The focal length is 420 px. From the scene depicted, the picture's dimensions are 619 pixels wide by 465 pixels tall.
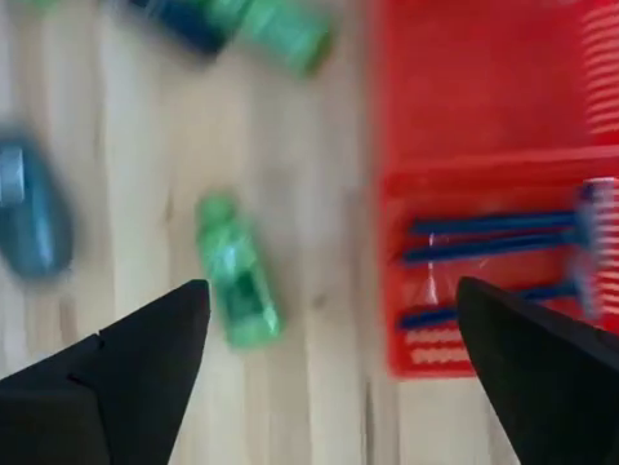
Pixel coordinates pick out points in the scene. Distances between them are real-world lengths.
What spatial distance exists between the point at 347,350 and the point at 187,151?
0.173m

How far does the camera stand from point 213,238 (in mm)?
259

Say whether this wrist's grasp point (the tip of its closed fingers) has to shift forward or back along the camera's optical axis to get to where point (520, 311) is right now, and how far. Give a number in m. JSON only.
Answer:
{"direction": "back", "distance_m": 0.026}

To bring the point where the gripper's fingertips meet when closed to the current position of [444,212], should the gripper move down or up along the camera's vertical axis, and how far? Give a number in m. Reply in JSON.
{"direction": "up", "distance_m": 0.032}

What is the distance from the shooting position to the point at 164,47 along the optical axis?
0.287 meters

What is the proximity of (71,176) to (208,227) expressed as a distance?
116 mm

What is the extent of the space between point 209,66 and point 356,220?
0.145 metres

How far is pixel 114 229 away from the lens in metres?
0.291

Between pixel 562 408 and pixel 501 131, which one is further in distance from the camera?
pixel 501 131

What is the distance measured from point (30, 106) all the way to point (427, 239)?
0.293 m

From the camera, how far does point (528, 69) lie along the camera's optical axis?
266 mm

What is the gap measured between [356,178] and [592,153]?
13.0 centimetres

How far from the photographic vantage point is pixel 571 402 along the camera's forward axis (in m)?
0.069

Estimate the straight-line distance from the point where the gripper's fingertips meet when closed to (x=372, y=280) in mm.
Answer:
172

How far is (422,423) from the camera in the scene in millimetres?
277

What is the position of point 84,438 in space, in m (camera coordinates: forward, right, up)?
(0.055, -0.030, -0.027)

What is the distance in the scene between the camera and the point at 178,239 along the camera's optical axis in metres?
0.288

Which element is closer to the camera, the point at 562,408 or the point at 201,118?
the point at 562,408

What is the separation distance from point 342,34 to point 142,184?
0.169 metres

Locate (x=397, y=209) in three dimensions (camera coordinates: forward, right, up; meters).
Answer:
(0.273, 0.057, 0.015)

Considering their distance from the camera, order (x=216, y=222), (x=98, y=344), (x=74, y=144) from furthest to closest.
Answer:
(x=74, y=144) → (x=216, y=222) → (x=98, y=344)

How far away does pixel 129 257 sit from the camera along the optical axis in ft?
0.954

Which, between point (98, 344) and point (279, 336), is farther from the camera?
point (279, 336)

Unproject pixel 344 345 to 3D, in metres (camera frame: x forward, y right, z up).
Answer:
(0.281, 0.024, -0.075)

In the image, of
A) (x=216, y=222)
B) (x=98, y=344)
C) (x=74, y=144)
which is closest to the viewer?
(x=98, y=344)

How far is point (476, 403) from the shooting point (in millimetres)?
274

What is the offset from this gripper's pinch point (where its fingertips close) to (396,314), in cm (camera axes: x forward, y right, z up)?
(16.4, 4.8, -3.4)
